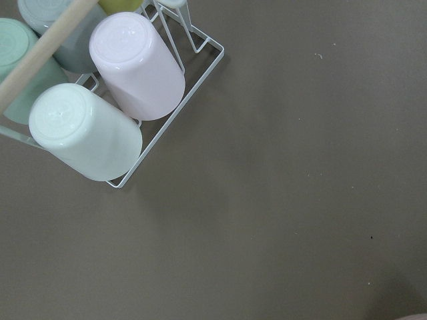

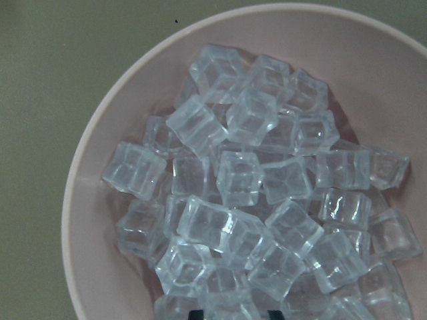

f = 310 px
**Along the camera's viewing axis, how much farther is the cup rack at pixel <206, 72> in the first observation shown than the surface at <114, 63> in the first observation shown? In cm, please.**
15.0 cm

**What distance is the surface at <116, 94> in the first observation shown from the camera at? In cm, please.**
28.7 cm

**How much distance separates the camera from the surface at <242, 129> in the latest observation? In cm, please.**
16.5 cm

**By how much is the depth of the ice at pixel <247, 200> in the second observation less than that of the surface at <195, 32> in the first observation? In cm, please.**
24.9 cm

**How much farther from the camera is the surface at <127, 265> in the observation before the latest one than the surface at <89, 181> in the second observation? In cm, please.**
22.8 cm

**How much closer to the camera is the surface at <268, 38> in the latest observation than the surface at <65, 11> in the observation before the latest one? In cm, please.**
9.1 cm

